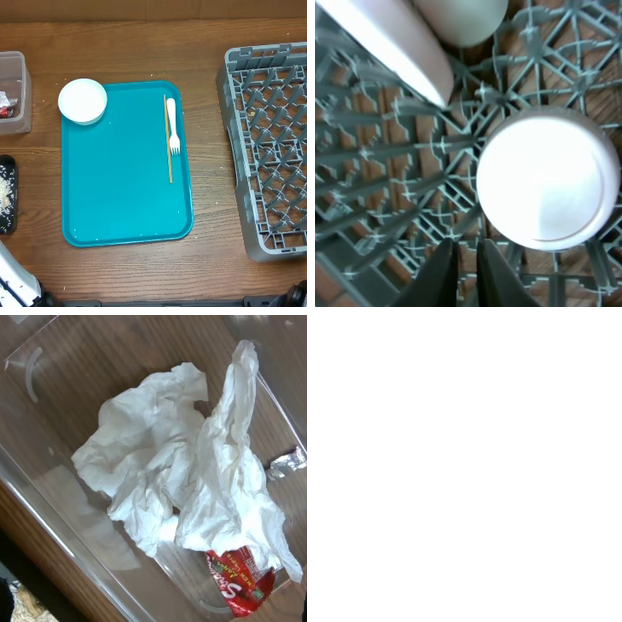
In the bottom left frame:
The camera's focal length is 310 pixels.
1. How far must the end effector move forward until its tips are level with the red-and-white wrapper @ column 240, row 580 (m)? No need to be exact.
0.10 m
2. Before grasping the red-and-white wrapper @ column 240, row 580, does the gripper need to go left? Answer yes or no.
No
